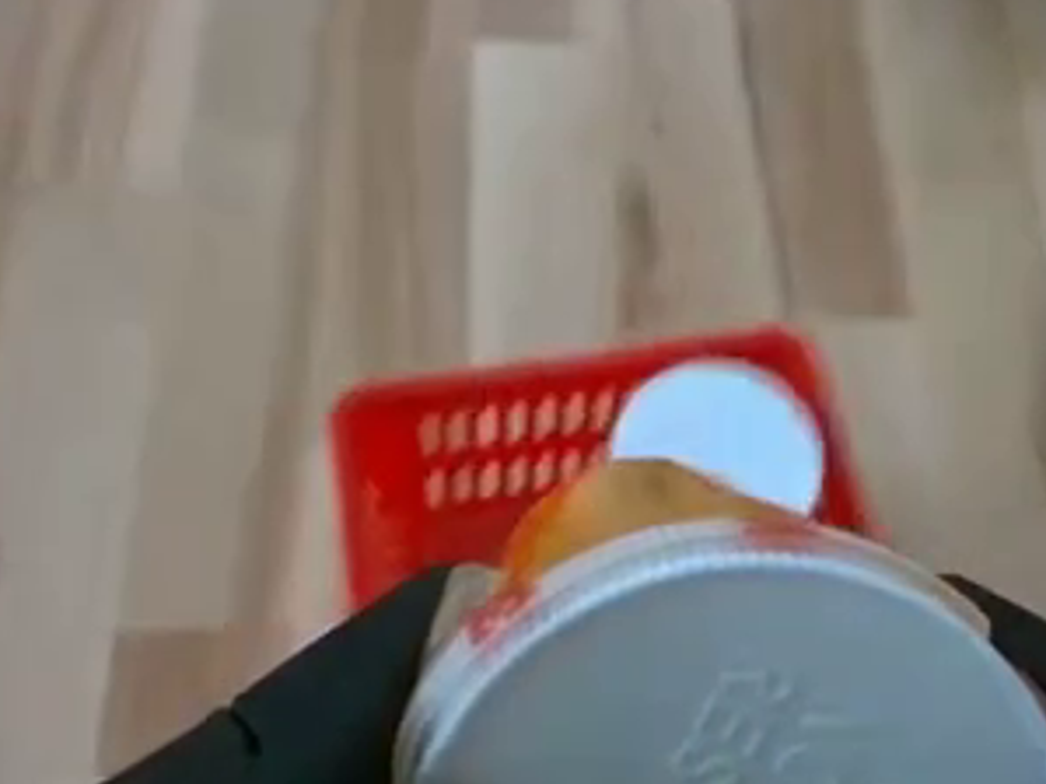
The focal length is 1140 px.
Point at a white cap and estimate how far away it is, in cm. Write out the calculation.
Position in the image: (718, 421)
Endpoints: (633, 396), (824, 453)
Size in the image = sqrt((824 - 633)^2 + (453 - 396)^2) = 199 px
Actual size: about 4.3 cm
Depth = focal length * actual size / size in the image = 1140 * 4.3 / 199 = 24.6 cm
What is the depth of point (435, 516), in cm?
28.4
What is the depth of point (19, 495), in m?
0.29
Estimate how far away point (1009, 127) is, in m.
0.38
